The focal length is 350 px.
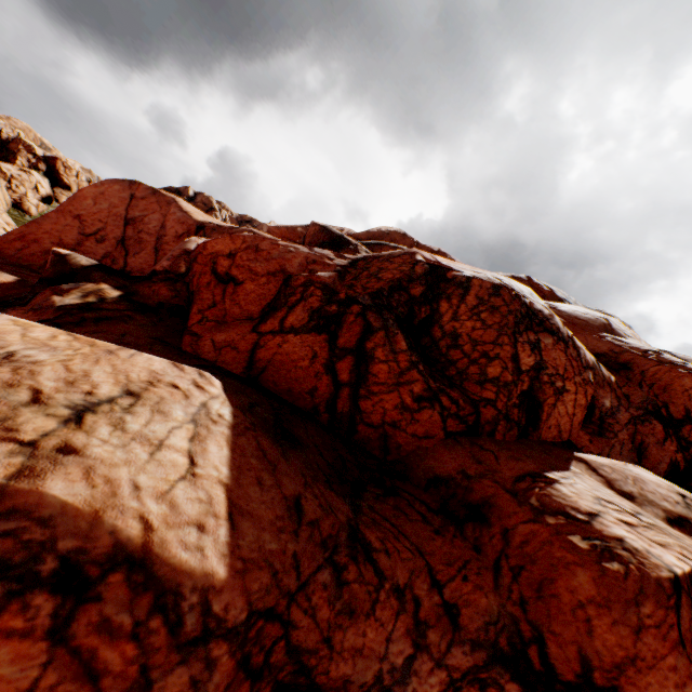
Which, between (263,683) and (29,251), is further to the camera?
(29,251)

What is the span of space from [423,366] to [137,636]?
1004 cm

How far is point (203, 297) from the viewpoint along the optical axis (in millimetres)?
14922

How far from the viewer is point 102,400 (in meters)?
5.69

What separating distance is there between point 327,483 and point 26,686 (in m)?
5.18

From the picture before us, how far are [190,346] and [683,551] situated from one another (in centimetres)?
1569

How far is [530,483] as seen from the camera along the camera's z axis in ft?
31.8

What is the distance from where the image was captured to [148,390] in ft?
20.6

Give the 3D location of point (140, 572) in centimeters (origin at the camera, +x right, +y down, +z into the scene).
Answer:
(-269, 296, 452)

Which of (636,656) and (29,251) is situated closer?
(636,656)

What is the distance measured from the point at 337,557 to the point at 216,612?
2.59 meters

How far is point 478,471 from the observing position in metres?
10.3

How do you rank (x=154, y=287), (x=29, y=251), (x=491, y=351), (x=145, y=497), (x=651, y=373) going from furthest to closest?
(x=29, y=251) > (x=651, y=373) > (x=154, y=287) > (x=491, y=351) > (x=145, y=497)

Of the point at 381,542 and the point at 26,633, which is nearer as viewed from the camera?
the point at 26,633

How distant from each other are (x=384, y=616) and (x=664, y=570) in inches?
238

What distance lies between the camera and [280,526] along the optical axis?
20.2 ft

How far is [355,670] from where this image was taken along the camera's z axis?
20.3 ft

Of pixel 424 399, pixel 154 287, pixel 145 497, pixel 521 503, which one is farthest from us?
pixel 154 287

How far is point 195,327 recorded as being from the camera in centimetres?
1394

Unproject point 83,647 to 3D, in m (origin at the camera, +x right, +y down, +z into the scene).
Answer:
(-3.07, 3.53, 4.05)

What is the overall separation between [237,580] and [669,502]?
12746 mm

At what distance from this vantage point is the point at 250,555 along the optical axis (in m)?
5.48

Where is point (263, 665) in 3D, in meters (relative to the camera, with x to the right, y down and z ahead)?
(-1.28, 4.93, 5.34)
